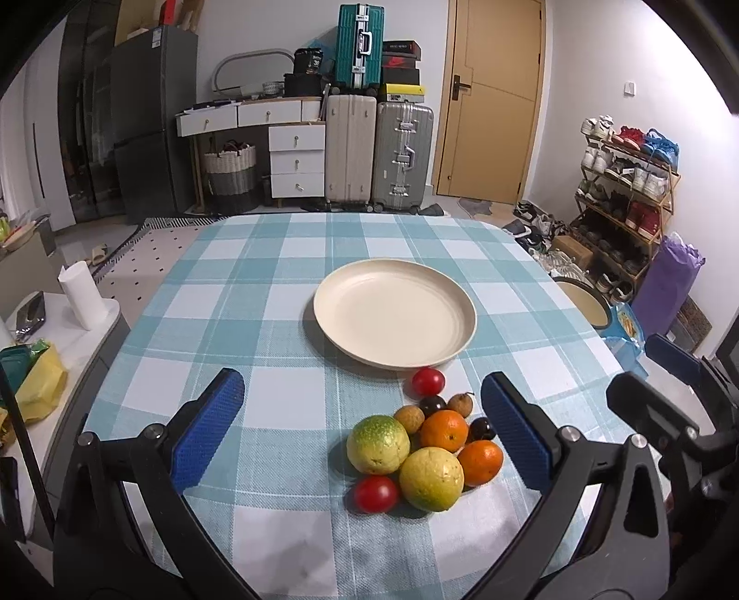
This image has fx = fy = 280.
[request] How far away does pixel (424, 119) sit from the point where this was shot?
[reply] 160.5cm
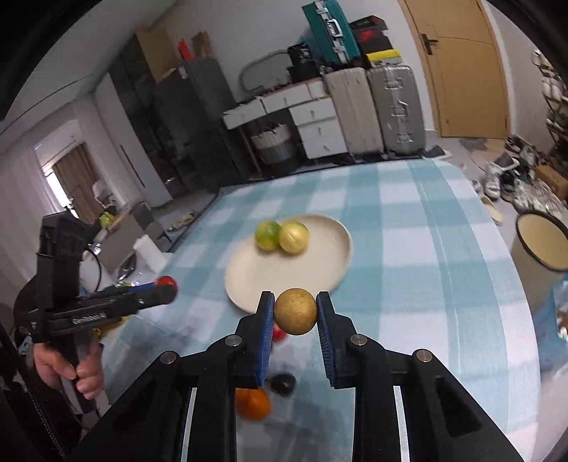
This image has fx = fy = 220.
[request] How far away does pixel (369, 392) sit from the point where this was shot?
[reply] 5.0cm
